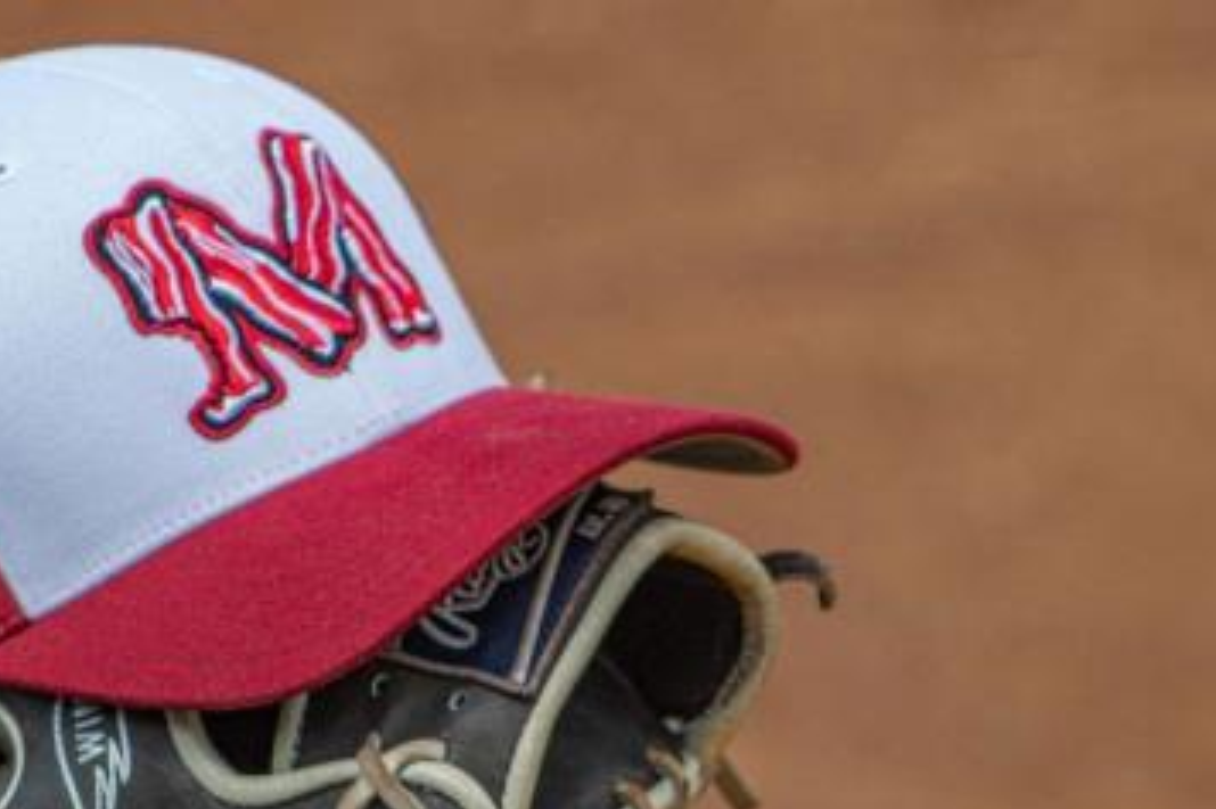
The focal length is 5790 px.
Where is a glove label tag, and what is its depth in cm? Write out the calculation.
Location: (524, 595)
Edges: (438, 674), (643, 496)
Span in the image = sqrt((643 - 438)**2 + (674 - 496)**2) = 271 px
Physical span ~ 6.2 cm
Distance = focal length * physical span / span in the image = 5790 * 6.2 / 271 = 132.5 cm
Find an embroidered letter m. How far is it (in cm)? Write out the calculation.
Location: (261, 281)
Edges: (90, 254), (425, 295)
Span in the image = sqrt((425 - 90)**2 + (295 - 254)**2) = 337 px
Physical span ~ 7.9 cm
Distance = focal length * physical span / span in the image = 5790 * 7.9 / 337 = 135.7 cm
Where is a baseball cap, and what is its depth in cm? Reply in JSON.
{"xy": [124, 397], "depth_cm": 133.3}
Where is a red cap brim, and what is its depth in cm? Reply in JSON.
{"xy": [350, 554], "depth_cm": 131.7}
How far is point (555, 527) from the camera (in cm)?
133.9
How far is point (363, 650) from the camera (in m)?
1.29
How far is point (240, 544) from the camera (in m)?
1.33
